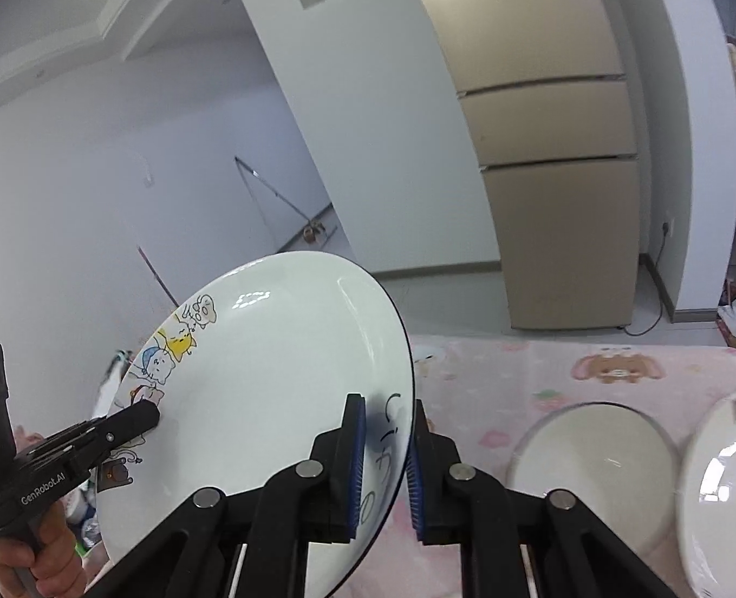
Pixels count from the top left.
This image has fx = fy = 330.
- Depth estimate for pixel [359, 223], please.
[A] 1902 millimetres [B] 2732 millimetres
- A
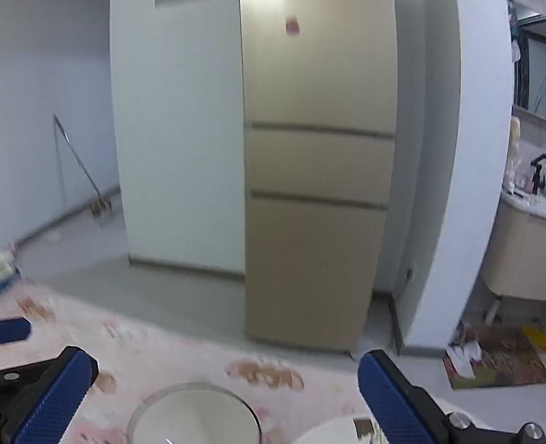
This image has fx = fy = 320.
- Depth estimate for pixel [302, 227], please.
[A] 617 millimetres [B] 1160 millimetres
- B
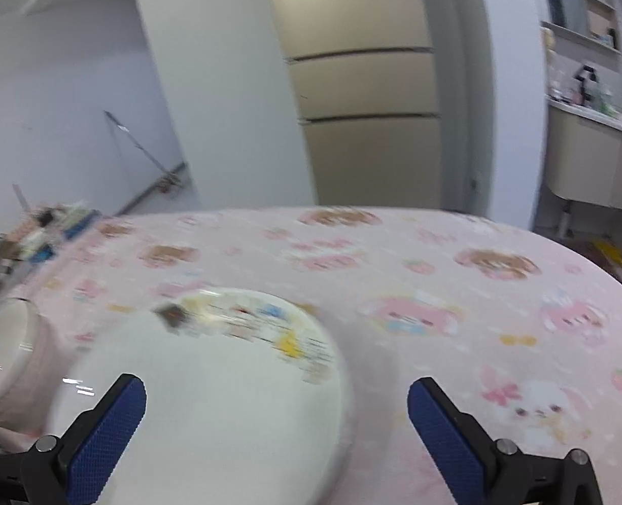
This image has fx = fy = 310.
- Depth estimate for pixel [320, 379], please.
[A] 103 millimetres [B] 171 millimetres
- B
